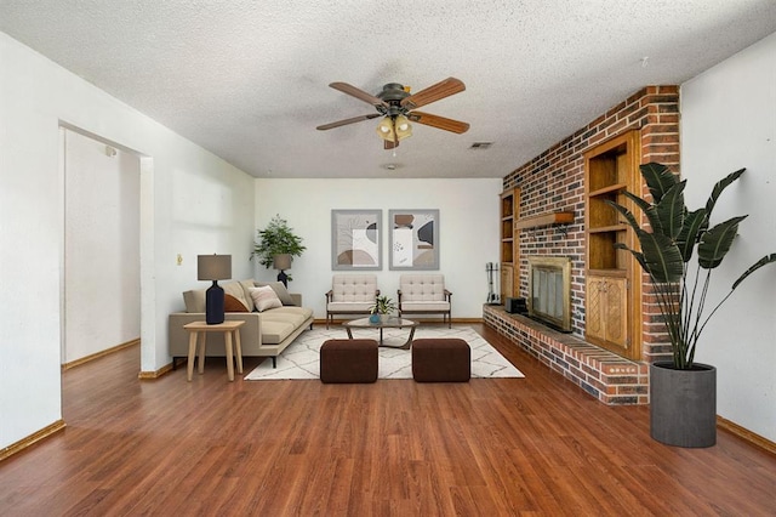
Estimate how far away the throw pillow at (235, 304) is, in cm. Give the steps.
Edges: (224, 310), (249, 310)
Real size ≈ 28.9 cm
Size in pixels = 249 - 224 = 25 px
Focal length ≈ 430 px
Distance from the camera = focal length · real size / size in pixels = 430 · 28.9 / 25 = 497.1 cm
